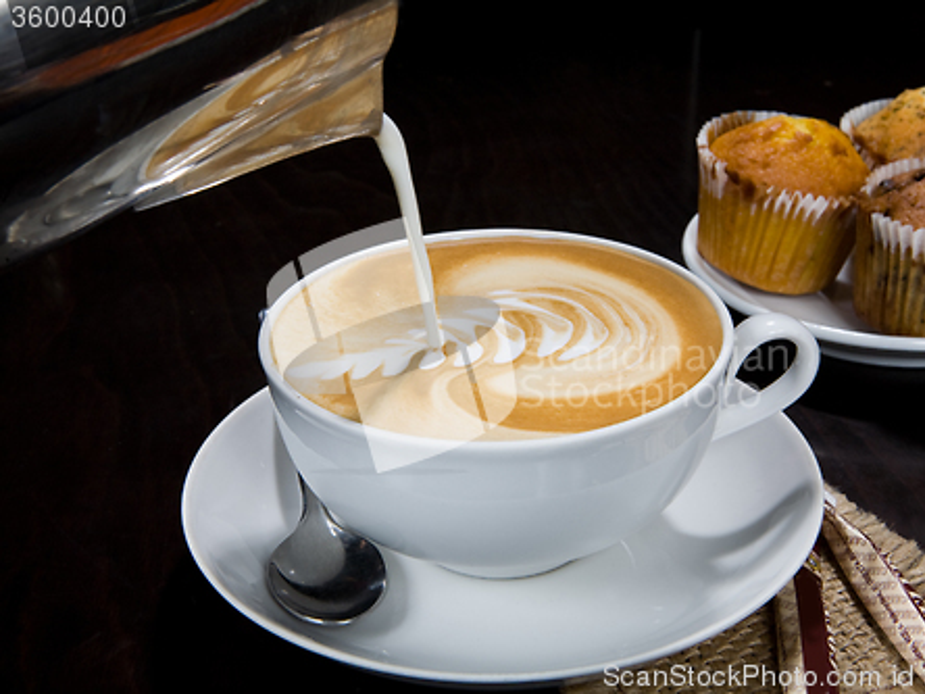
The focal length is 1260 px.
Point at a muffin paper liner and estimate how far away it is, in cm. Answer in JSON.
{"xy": [767, 224], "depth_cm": 46.9}
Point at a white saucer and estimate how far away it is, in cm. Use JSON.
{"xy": [544, 609], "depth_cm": 30.2}
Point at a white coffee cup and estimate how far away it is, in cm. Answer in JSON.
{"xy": [542, 472], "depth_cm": 27.5}
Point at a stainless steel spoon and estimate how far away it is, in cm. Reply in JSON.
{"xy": [326, 569], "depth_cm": 30.6}
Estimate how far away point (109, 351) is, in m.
0.421
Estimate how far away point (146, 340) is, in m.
0.427
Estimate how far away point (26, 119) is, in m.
0.204
